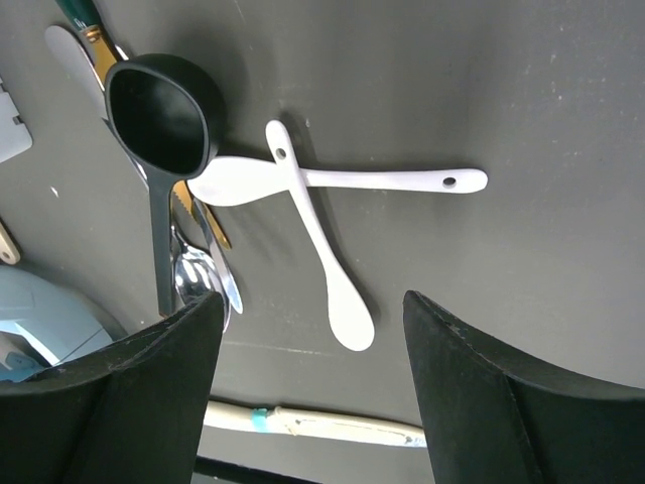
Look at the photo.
### Which is nearer to us in this shot, the point at (16,68) or the point at (496,343)? Tell me briefly.
Going with the point at (496,343).

### Depth reading at the point at (266,15)? Answer in a sentence.
The depth is 144 millimeters.

### distance from camera to the point at (120,94)? Tell me briefly.
Roughly 152 millimeters.

### Please report the distance between the lens and the point at (31,277). Answer in a sentence.
It's about 276 millimeters away.

### Which one is less deep in the scene, the point at (495,161) or the point at (508,400)? Answer in a sentence.
The point at (508,400) is nearer.

### What's the distance between the point at (266,15) and the point at (16,68)? Tell me briefly.
135 millimeters or so.

